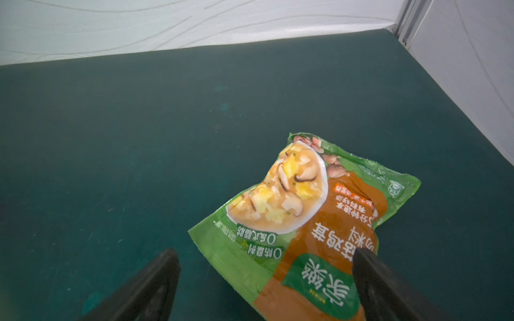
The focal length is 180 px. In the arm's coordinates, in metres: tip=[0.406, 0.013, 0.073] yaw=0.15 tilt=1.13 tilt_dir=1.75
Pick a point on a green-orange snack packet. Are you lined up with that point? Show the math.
Green-orange snack packet: at (281, 240)
Where the gripper would land if lowered straight down: (268, 270)
Error right in the picture ≈ 0.010 m
Error up in the picture ≈ 0.019 m
Picture right, in the arm's axes = (cos(yaw), sin(yaw)) = (cos(0.15), sin(0.15)) = (0.989, 0.149)
Picture up, in the arm's axes = (-sin(yaw), cos(yaw)) = (-0.149, 0.989)
Move = error right * picture right + error up * picture up = 0.010 * (0.989, 0.149) + 0.019 * (-0.149, 0.989) = (0.007, 0.020) m
New position = tip + move = (0.406, 0.013) + (0.007, 0.020) = (0.413, 0.033) m
Length of the move = sqrt(0.007^2 + 0.020^2) = 0.021 m
Lined up (within 0.02 m)? 0.021 >= 0.02, so no
